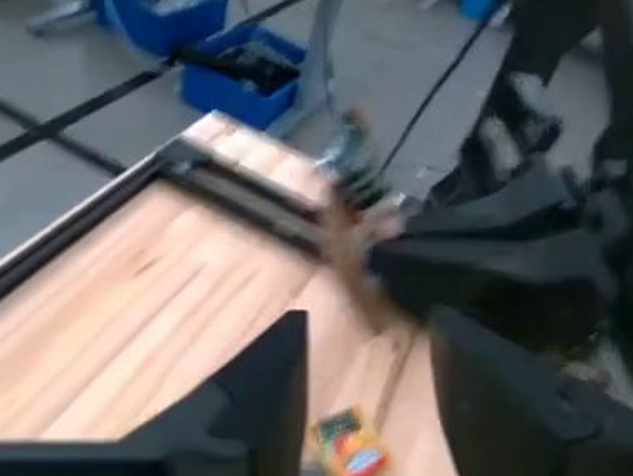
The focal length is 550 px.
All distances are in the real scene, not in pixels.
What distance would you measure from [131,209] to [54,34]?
91.37 inches

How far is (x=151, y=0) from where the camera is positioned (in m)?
2.726

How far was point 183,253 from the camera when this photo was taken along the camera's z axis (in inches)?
25.67

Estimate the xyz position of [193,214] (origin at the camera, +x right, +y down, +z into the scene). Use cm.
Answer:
(-15.8, -3.0, 70.3)

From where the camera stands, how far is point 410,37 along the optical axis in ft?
11.875

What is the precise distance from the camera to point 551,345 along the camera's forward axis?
0.201 m

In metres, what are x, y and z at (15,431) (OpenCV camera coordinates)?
(-0.257, 0.165, 0.462)

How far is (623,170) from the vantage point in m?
0.217

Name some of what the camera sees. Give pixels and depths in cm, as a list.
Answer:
- orange tea packet [346,451]: 51.3 cm

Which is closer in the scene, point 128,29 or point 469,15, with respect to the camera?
point 128,29

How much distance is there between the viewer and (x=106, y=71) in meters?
2.447

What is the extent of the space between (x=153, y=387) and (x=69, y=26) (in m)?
2.634

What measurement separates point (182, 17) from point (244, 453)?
2797 mm

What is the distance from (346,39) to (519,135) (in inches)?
128.78

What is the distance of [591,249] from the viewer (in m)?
0.187

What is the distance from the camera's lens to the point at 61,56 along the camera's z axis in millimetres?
2438

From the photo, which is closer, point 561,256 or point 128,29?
point 561,256

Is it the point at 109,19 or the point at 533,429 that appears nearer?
the point at 533,429
